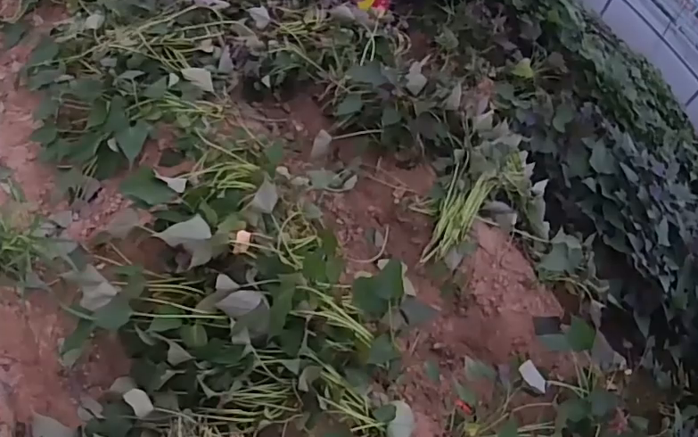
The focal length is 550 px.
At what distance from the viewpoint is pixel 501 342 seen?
1124 mm

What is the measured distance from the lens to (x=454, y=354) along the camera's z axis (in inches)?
44.38

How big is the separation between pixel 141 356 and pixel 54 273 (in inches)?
9.06

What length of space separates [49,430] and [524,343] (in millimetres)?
938

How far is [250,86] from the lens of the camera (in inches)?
52.92

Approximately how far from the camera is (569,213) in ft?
4.835

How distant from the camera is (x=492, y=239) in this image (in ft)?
4.049

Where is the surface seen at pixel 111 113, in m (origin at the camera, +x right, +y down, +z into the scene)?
(-0.422, -0.203, 0.922)

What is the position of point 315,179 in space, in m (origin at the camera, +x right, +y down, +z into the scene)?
(-0.062, -0.073, 1.026)

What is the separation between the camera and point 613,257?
1421 mm

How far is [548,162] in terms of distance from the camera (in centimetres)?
150.3

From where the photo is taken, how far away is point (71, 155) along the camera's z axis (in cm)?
94.7

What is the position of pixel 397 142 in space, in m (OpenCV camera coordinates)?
(0.115, -0.174, 1.248)

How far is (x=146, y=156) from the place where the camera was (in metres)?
1.002
